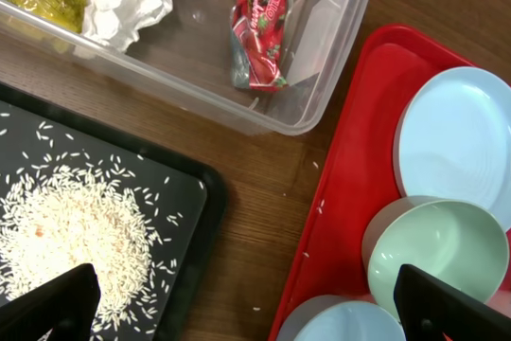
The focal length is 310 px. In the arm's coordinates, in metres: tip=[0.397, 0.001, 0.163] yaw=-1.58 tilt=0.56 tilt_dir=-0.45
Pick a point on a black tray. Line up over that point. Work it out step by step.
Black tray: pixel (201, 198)
Where the gripper would land: (196, 219)
Gap right in the image: about 0.004 m
Gap up in the image: about 0.017 m
Image right, in the arm's axes = (cos(yaw), sin(yaw)) = (cos(-1.58), sin(-1.58)) = (-0.009, -1.000)
Image up, in the arm's axes = (-sin(yaw), cos(yaw)) = (1.000, -0.009)
Move = gap right * image right + gap up * image up = 0.004 * (-0.009, -1.000) + 0.017 * (1.000, -0.009) = (0.017, -0.004) m
Target = tip + move = (0.397, 0.001) + (0.017, -0.004) = (0.414, -0.003) m
Length of the move = sqrt(0.017^2 + (-0.004)^2) = 0.017 m
Lined up already (within 0.02 m)? 0.017 < 0.02, so yes
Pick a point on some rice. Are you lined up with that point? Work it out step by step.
Rice: pixel (68, 227)
Where the gripper would land: (196, 219)
Gap right in the image: about -0.097 m
Gap up in the image: about -0.005 m
Image right, in the arm's axes = (cos(yaw), sin(yaw)) = (cos(-1.58), sin(-1.58)) = (-0.009, -1.000)
Image up, in the arm's axes = (-sin(yaw), cos(yaw)) = (1.000, -0.009)
Move = gap right * image right + gap up * image up = -0.097 * (-0.009, -1.000) + (-0.005) * (1.000, -0.009) = (-0.004, 0.097) m
Target = tip + move = (0.397, 0.001) + (-0.004, 0.097) = (0.393, 0.098) m
Length of the move = sqrt((-0.004)^2 + 0.097^2) = 0.097 m
Lined up (within 0.02 m)? 0.097 >= 0.02, so no
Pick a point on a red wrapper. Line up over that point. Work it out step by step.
Red wrapper: pixel (258, 38)
Where the gripper would land: (196, 219)
Gap right in the image: about 0.044 m
Gap up in the image: about 0.145 m
Image right, in the arm's axes = (cos(yaw), sin(yaw)) = (cos(-1.58), sin(-1.58)) = (-0.009, -1.000)
Image up, in the arm's axes = (-sin(yaw), cos(yaw)) = (1.000, -0.009)
Move = gap right * image right + gap up * image up = 0.044 * (-0.009, -1.000) + 0.145 * (1.000, -0.009) = (0.145, -0.045) m
Target = tip + move = (0.397, 0.001) + (0.145, -0.045) = (0.542, -0.044) m
Length of the move = sqrt(0.145^2 + (-0.045)^2) = 0.152 m
Lined up already (within 0.02 m)? 0.152 >= 0.02, so no
